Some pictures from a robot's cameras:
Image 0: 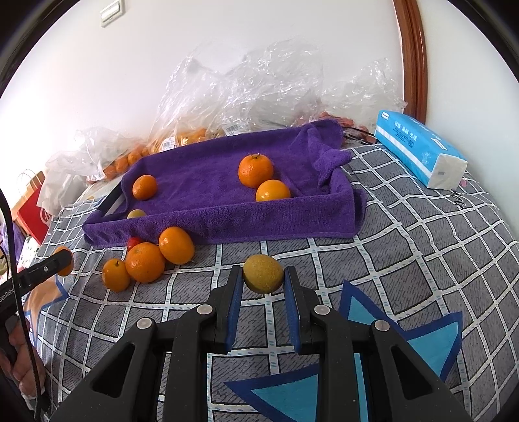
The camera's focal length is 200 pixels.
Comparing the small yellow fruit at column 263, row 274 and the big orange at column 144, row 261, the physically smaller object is the small yellow fruit.
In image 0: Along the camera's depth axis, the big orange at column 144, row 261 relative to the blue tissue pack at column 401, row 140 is closer.
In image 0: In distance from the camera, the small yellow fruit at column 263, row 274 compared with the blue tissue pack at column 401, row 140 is closer.
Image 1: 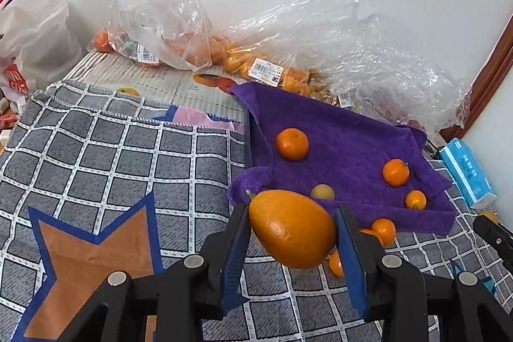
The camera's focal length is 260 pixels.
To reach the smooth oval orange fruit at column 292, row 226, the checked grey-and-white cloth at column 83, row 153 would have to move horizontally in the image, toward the right.
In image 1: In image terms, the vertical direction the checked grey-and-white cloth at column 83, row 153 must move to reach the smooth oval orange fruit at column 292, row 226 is down.
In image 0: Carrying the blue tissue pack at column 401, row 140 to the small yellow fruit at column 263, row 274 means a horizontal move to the left in the frame.
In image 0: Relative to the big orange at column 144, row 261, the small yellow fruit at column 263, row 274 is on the right in the image.
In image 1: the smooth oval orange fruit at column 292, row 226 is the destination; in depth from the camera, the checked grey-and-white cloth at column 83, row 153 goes closer
